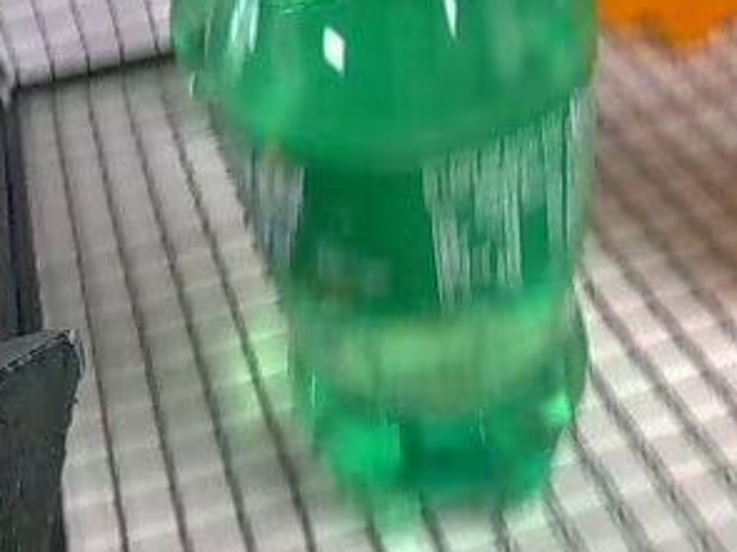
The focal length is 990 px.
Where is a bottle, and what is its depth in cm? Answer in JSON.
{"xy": [405, 31], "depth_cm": 13.4}
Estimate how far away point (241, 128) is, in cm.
15.0
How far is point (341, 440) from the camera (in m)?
0.210
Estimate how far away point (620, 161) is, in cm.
28.4
